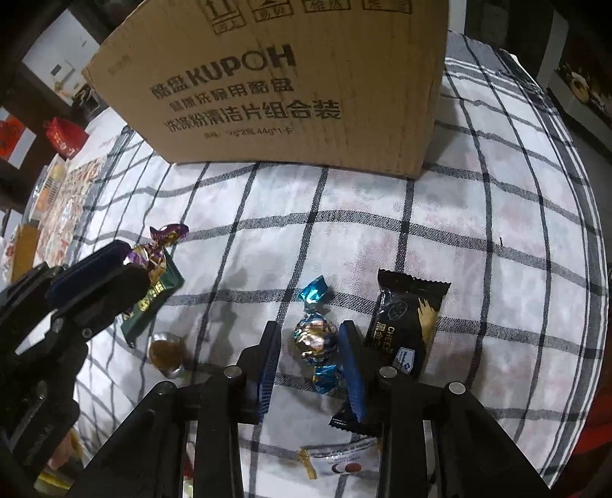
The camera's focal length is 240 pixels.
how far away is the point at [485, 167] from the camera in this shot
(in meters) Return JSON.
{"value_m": 0.131}

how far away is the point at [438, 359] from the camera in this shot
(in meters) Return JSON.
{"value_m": 0.112}

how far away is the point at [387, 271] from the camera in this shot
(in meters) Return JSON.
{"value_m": 0.121}

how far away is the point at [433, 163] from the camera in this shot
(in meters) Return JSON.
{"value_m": 0.142}

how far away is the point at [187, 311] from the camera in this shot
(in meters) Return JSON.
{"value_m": 0.155}

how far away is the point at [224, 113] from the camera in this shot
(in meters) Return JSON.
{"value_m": 0.118}

